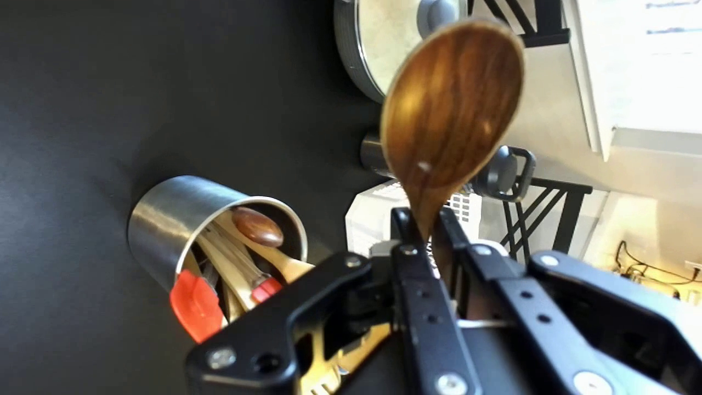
Which one is less deep in the scene, the wooden spoon at <449, 106> or the container at <181, 204>? wooden spoon
Quick one: is the wooden spoon at <449, 106> under 8 centimeters wide? Answer yes or no. Yes.
